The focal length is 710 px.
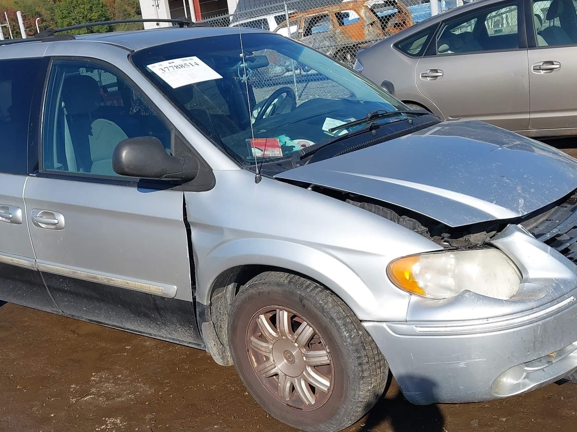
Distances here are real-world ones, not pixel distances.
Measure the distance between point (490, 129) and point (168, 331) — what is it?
2.06m

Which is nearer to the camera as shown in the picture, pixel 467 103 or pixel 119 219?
pixel 119 219

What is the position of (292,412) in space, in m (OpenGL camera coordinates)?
(0.02, -0.92, -3.26)

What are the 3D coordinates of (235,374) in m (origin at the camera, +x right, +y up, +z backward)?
(-0.30, -0.91, -4.01)

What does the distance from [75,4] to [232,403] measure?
62135 mm

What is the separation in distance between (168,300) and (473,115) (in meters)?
4.93

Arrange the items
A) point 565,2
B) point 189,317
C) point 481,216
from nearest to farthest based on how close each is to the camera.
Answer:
point 481,216 → point 189,317 → point 565,2

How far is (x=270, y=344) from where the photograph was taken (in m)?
3.22

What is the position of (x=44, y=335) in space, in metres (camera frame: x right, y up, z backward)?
(-1.78, -0.87, -4.99)

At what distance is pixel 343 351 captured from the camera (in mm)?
2938

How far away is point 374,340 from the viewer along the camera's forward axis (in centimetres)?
288

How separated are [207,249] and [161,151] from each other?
502 mm

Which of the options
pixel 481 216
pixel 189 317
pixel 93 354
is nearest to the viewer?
pixel 481 216

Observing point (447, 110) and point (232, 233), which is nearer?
point (232, 233)

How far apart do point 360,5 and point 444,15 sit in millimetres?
6791

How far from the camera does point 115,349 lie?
15.0ft

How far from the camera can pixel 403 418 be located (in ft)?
11.0

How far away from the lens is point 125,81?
3.61m

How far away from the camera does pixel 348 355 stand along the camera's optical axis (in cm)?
293

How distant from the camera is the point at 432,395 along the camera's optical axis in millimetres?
2894

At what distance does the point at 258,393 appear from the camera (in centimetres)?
336

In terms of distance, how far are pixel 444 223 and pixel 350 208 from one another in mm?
385

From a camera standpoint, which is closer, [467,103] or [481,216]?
[481,216]
